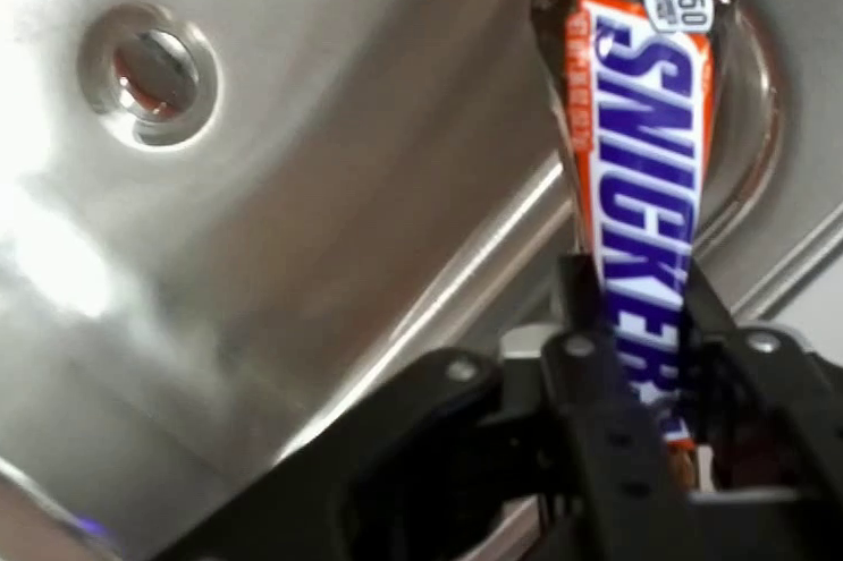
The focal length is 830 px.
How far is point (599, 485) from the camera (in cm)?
8.8
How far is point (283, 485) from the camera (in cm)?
9.8
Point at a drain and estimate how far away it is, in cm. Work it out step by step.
Position in the image: (146, 60)
Edges: (106, 12), (190, 137)
Apparent span = sqrt((190 - 106)**2 + (137 - 12)**2) = 151 px
Actual span ~ 6.6 cm
Depth = focal length * actual span / apparent span = 830 * 6.6 / 151 = 36.3 cm
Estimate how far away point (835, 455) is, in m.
0.092
